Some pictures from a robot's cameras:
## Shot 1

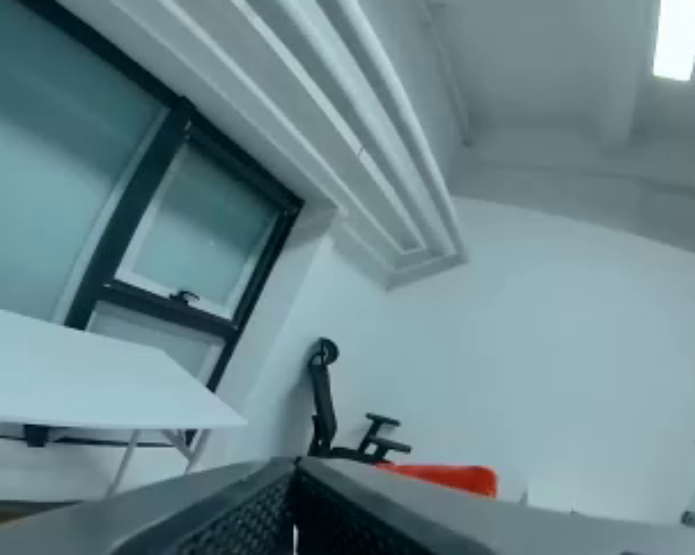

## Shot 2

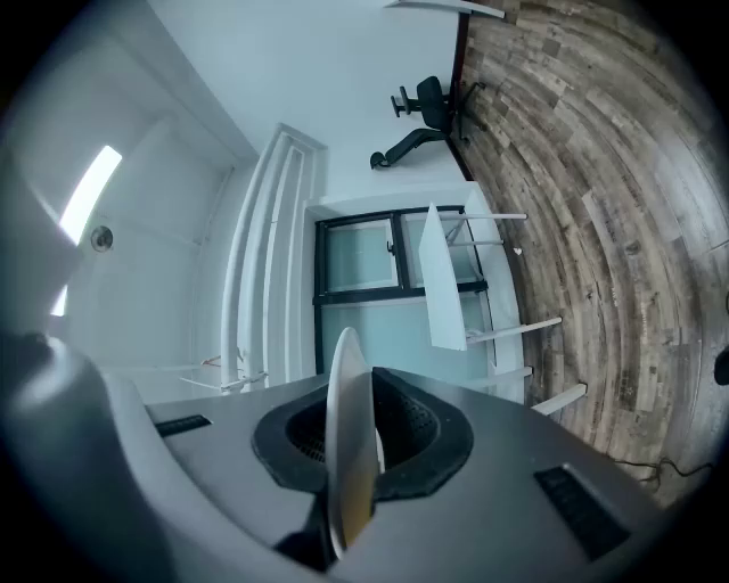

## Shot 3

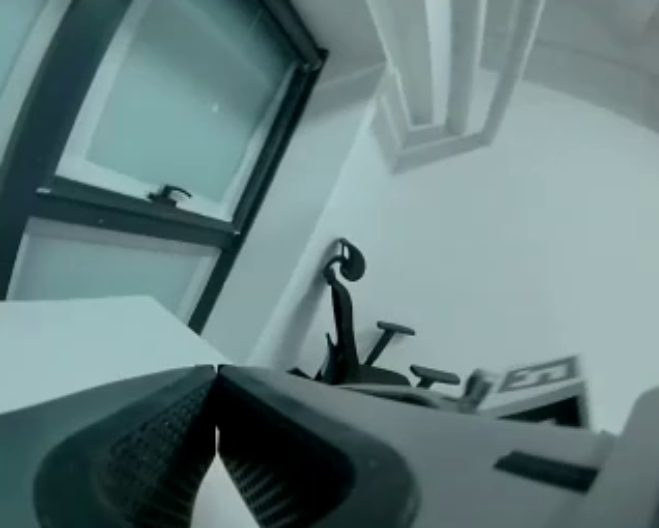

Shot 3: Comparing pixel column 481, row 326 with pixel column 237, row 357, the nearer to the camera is pixel column 237, row 357.
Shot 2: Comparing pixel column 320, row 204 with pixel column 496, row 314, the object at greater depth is pixel column 320, row 204.
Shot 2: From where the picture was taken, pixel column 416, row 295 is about one hundred forty-seven centimetres away.
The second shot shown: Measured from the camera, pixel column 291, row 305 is one hundred thirty-seven centimetres away.
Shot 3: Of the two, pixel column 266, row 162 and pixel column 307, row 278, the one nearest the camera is pixel column 266, row 162.
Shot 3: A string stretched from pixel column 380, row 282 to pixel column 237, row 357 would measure one hundred one centimetres.
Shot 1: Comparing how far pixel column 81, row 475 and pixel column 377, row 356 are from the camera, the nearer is pixel column 81, row 475.
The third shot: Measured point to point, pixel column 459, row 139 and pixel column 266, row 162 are one hundred thirty-two centimetres apart.
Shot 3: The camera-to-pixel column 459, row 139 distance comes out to one hundred eighty-seven centimetres.
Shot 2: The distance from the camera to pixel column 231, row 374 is eighty-two centimetres.
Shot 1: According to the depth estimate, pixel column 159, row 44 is ninety-two centimetres from the camera.
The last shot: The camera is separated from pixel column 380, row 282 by one hundred ninety-four centimetres.
